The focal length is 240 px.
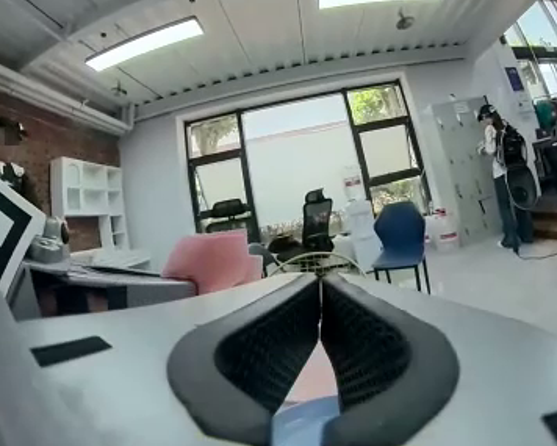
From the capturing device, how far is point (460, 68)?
227.0 cm

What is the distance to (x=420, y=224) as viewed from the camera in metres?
1.671

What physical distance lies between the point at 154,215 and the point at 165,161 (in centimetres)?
78.1

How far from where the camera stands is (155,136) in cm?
330.9

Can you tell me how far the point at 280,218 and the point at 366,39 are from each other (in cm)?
263.7

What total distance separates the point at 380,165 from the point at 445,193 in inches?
38.09

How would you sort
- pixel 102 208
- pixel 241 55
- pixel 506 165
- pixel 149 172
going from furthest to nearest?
1. pixel 149 172
2. pixel 102 208
3. pixel 241 55
4. pixel 506 165

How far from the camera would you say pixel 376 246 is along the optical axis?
8.468 feet

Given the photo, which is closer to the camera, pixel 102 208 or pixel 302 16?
pixel 302 16

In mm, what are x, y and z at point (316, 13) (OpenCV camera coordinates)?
(312, -2052, 1724)

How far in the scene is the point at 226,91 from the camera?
294.9cm

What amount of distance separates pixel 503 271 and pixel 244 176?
3.165 m

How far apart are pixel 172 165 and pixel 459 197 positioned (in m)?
3.773

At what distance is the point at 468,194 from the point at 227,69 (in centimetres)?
339.9

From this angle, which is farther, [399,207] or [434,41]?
[434,41]

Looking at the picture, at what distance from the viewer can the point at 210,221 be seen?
11.500ft

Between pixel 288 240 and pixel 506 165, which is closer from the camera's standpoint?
pixel 506 165

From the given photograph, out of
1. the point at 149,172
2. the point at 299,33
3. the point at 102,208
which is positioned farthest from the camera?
the point at 149,172

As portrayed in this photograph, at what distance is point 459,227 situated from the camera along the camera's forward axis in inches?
88.34

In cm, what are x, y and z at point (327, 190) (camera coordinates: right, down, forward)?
(66.7, -43.5, 316.1)

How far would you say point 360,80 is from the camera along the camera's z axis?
2.737m

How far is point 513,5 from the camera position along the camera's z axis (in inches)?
39.65

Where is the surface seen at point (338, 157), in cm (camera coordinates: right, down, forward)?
(82.4, -89.0, 308.9)
